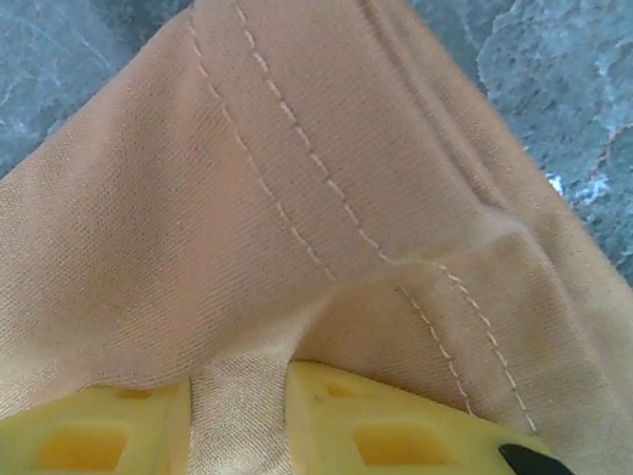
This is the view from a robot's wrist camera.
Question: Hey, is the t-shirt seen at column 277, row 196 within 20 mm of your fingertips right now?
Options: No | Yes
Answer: No

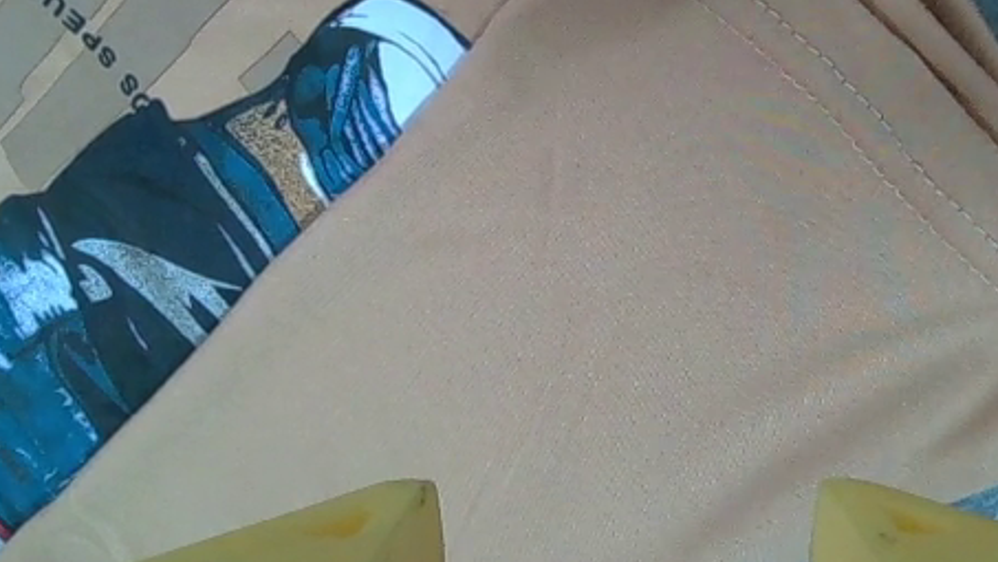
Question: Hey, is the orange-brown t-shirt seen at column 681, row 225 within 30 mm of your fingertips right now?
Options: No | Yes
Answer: No

